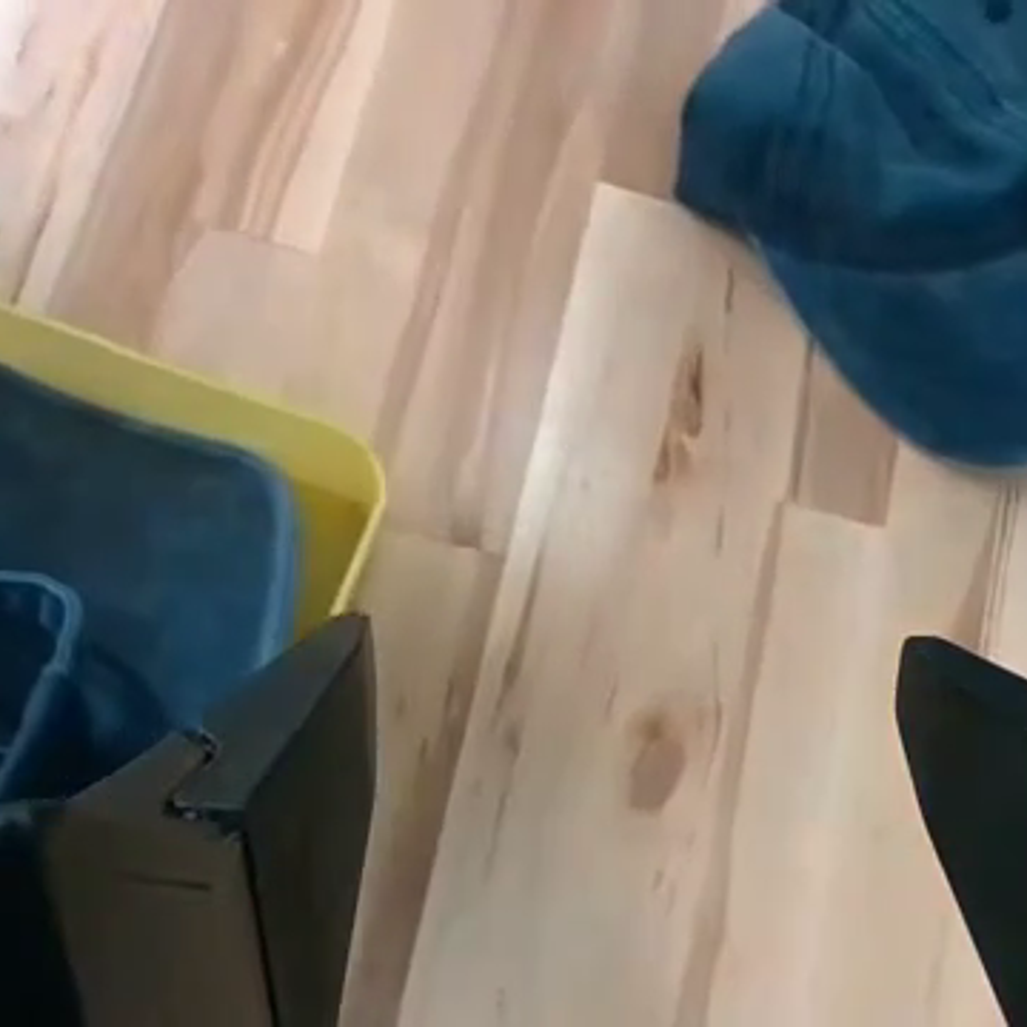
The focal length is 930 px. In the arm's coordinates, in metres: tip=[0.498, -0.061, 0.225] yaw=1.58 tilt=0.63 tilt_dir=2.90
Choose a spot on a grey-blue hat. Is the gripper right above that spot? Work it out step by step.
Grey-blue hat: at (894, 118)
Spot straight below the gripper: (542, 737)
Gap right in the image: about 0.112 m
Gap up in the image: about 0.209 m
Image right, in the arm's axes = (cos(yaw), sin(yaw)) = (cos(1.58), sin(1.58)) = (-0.009, 1.000)
Image up, in the arm's axes = (-sin(yaw), cos(yaw)) = (-1.000, -0.009)
Move = gap right * image right + gap up * image up = 0.112 * (-0.009, 1.000) + 0.209 * (-1.000, -0.009) = (-0.210, 0.110) m
Goal = tip + move = (0.498, -0.061) + (-0.210, 0.110) = (0.288, 0.049) m
Length of the move = sqrt((-0.210)^2 + 0.110^2) = 0.237 m
Lined up (within 0.02 m)? 0.237 >= 0.02, so no
